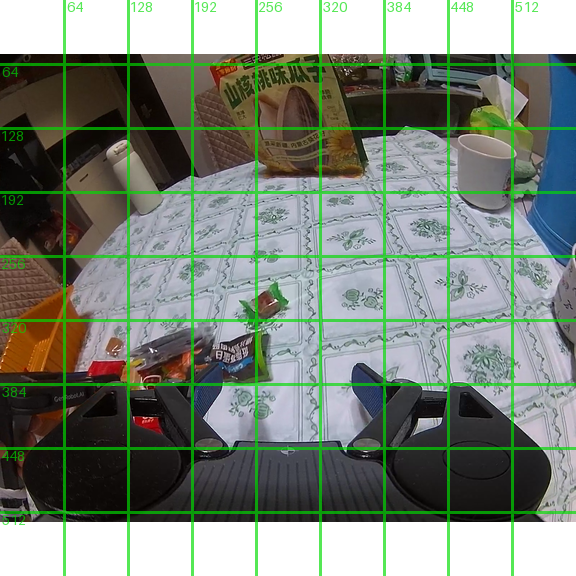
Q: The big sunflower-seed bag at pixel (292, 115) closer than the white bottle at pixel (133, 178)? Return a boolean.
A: True
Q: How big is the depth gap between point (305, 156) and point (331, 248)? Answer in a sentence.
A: The distance from the camera to point (305, 156) minus the distance to point (331, 248) comes out to 0.093 m.
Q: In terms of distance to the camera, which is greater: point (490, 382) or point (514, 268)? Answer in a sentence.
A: Of point (490, 382) and point (514, 268), the one farther from the camera is point (514, 268).
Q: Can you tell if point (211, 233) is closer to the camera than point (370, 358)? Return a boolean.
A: False
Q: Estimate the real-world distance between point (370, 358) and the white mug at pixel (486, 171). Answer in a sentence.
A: Measured point to point, point (370, 358) and the white mug at pixel (486, 171) are 0.264 m apart.
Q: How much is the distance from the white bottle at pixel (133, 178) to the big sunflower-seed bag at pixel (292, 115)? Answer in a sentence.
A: The distance of the white bottle at pixel (133, 178) from the big sunflower-seed bag at pixel (292, 115) is about 0.376 m.
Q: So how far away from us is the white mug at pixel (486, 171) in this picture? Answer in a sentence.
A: Measured from the camera, the white mug at pixel (486, 171) is 0.226 m away.
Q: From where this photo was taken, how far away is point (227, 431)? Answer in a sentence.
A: In camera coordinates, point (227, 431) has a depth of 0.198 m.
